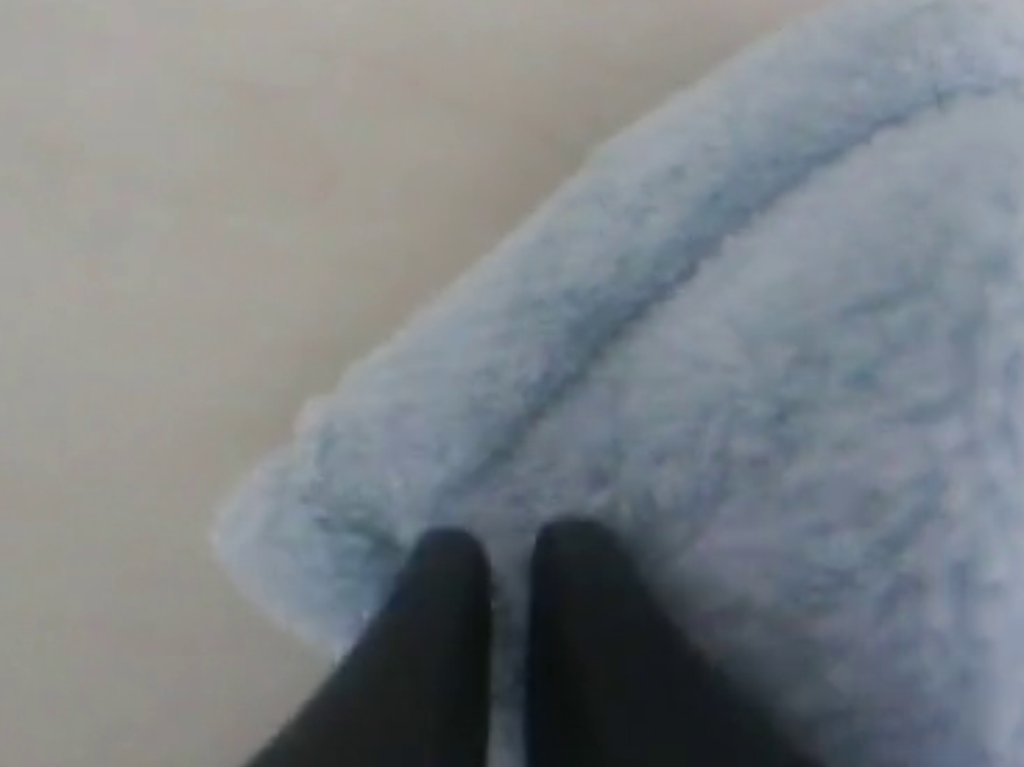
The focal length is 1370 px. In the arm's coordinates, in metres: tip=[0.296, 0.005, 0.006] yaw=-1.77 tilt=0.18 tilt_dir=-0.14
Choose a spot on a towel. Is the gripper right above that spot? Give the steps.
Towel: at (924, 344)
Where the gripper would land: (526, 564)
Offset right in the image ≈ 0.029 m
Offset up in the image ≈ 0.033 m
Image right, in the arm's axes = (cos(yaw), sin(yaw)) = (cos(-1.77), sin(-1.77)) = (-0.198, -0.980)
Image up, in the arm's axes = (-sin(yaw), cos(yaw)) = (0.980, -0.198)
Move = offset right · image right + offset up · image up = 0.029 · (-0.198, -0.980) + 0.033 · (0.980, -0.198) = (0.027, -0.035) m
New position = tip + move = (0.296, 0.005) + (0.027, -0.035) = (0.323, -0.030) m
Distance to move = √(0.027² + (-0.035)²) = 0.044 m
Lined up (within 0.02 m)? 0.044 ≥ 0.02, so no
